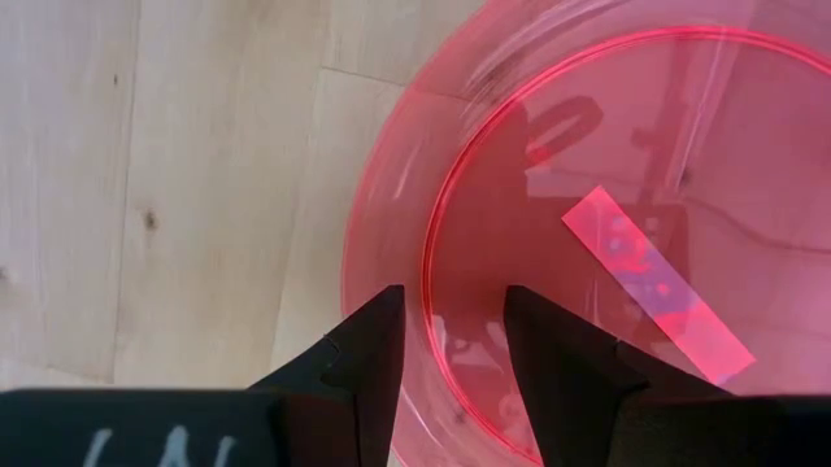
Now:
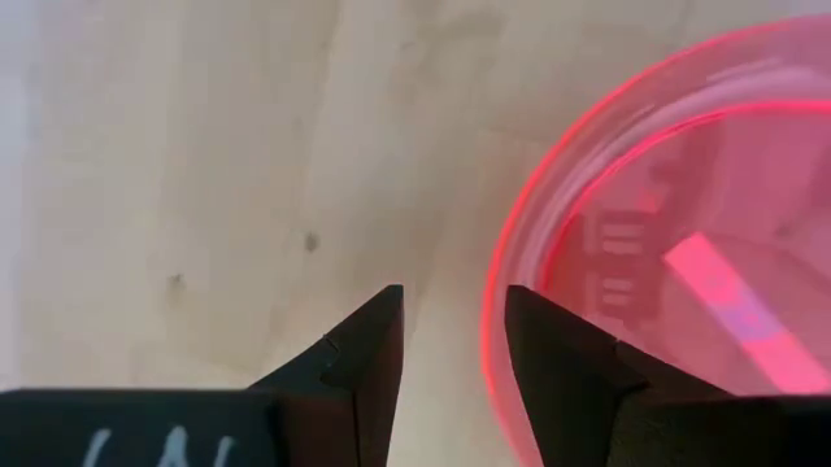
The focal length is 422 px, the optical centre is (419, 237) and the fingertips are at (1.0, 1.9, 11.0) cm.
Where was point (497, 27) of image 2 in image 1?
out of view
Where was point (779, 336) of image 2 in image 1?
[696, 305]
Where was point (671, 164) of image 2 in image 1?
[561, 104]
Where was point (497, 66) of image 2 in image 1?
out of view
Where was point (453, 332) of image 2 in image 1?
[321, 319]
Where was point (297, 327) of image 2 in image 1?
[151, 319]
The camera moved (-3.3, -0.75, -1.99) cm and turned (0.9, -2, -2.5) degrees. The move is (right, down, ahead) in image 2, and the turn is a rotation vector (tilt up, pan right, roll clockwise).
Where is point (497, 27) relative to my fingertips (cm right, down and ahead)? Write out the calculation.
Same point in image 1: out of view, so can't triangulate
Depth by eye ≈ 11.6 cm
Right of the camera = (x - centre x) * depth / focal length = (497 - 419) * 11.6 / 422 = 2.1 cm
Down from the camera = (y - centre y) * depth / focal length = (27 - 237) * 11.6 / 422 = -5.8 cm
From the fingertips = (right, down, depth) - fingertips = (2.1, -5.8, 11.6) - (1.0, 1.9, 11.0) = (1.1, -7.7, 0.6) cm
Would closing now pinch that exact spot? no
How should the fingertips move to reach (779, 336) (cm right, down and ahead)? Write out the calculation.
Same point in image 1: (696, 305)
Lens distortion: small
Without the rotation = (696, 305) rotated by (-0.9, 2, 2.5) degrees = (715, 326)
Parallax in x = 715 - 779 = -64 px
Pixels from centre = 715 - 419 = 296 px
Depth = (focal length * move right - pixels from centre * move ahead) / parallax = (422 * (-3.3) - 296 * (-1.99)) / (-64) = (-1392.6 - (-589.04)) / (-64) = -803.56 / (-64) = 12.6 cm
Right of the camera ≈ 10.9 cm
Down from the camera ≈ 3.0 cm
From the fingertips = (right, down, depth) - fingertips = (10.9, 3.0, 12.6) - (1.0, 1.9, 11.0) = (9.9, 1.1, 1.6) cm
Would closing now pinch that exact spot? no
